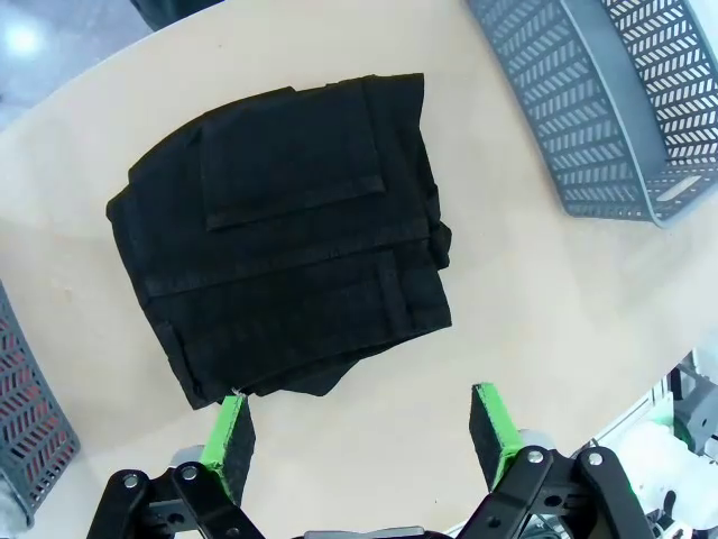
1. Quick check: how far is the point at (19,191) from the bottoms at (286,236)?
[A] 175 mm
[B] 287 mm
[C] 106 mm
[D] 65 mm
[B]
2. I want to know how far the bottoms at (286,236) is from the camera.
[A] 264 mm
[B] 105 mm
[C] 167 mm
[A]
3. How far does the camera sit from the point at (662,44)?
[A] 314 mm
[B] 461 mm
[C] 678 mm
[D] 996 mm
[A]
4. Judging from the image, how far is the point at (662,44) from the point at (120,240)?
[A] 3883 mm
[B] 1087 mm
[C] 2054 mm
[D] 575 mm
[D]
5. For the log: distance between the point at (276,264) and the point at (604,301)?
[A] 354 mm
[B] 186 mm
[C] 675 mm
[A]
